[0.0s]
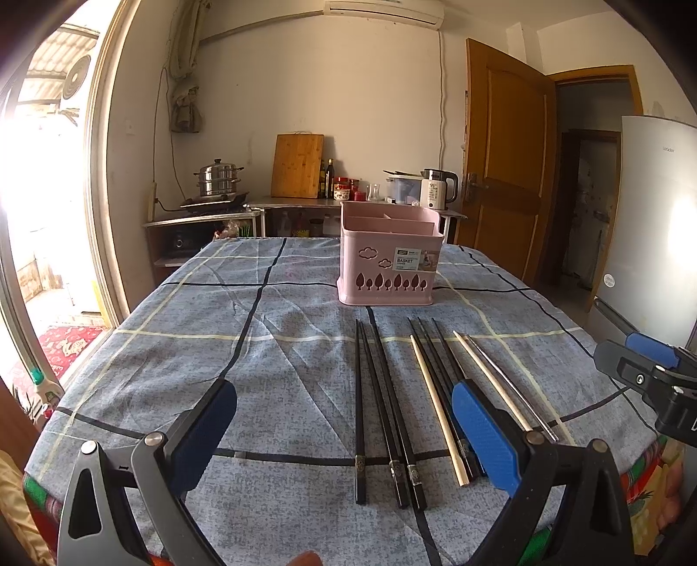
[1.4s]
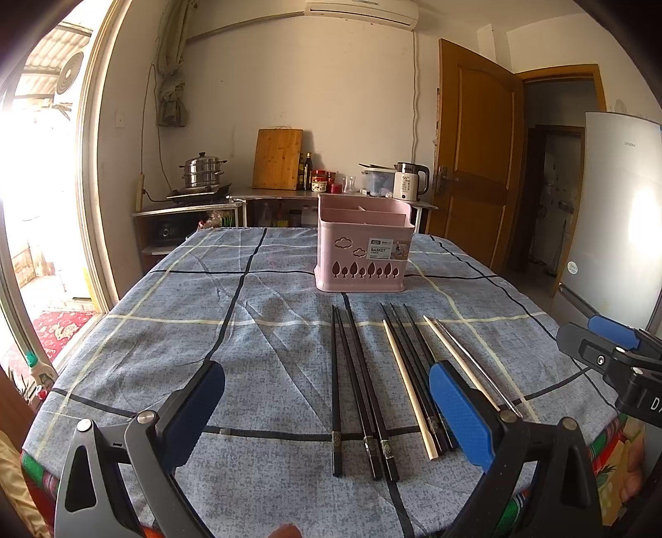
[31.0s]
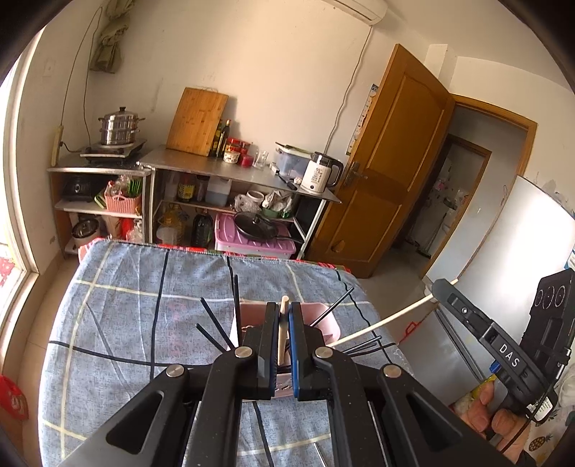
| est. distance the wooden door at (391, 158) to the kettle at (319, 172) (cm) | 62 |
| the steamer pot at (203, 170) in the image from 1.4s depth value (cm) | 127 |
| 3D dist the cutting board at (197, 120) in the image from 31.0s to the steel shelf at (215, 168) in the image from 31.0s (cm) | 42 |
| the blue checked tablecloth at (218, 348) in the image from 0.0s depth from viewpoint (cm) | 28 |
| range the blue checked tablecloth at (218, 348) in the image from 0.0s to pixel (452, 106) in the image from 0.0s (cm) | 206 |
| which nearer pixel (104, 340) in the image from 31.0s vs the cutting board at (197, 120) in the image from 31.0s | pixel (104, 340) in the image from 31.0s |
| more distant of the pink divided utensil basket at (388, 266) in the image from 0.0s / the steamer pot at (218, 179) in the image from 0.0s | steamer pot |
